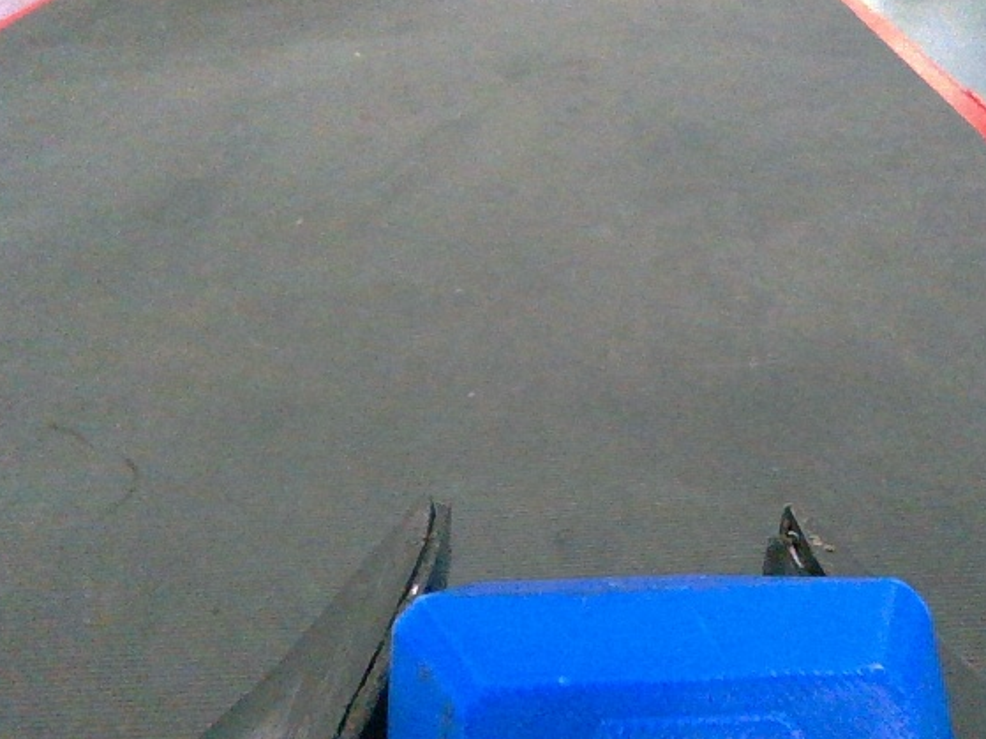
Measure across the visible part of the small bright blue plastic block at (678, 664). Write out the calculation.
True span ≈ 4.6 cm
Edges: (392, 664), (937, 664)
Apparent span = 937 - 392 = 545 px
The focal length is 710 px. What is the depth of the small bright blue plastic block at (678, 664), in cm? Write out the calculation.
Depth = focal length * true span / apparent span = 710 * 4.6 / 545 = 6.0 cm
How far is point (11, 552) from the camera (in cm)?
36.6
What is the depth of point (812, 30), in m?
0.88
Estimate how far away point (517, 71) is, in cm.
83.5
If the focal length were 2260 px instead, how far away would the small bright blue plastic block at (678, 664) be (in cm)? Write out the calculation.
Depth = focal length * true span / apparent span = 2260 * 4.6 / 545 = 19.1 cm
